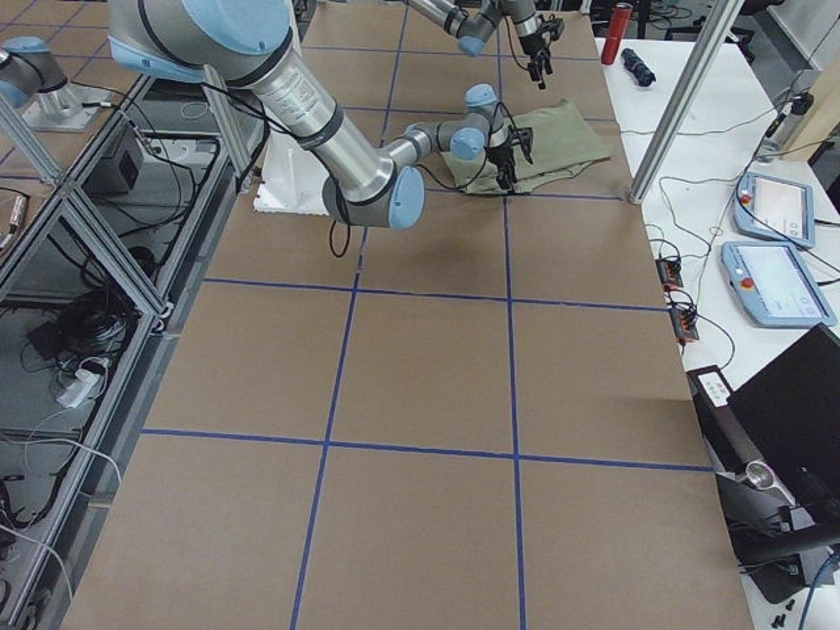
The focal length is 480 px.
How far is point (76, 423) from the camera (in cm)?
180.8
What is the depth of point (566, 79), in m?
1.85
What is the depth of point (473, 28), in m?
1.51
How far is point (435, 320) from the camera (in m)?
1.20
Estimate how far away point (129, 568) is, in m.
0.89
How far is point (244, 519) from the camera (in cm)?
94.1
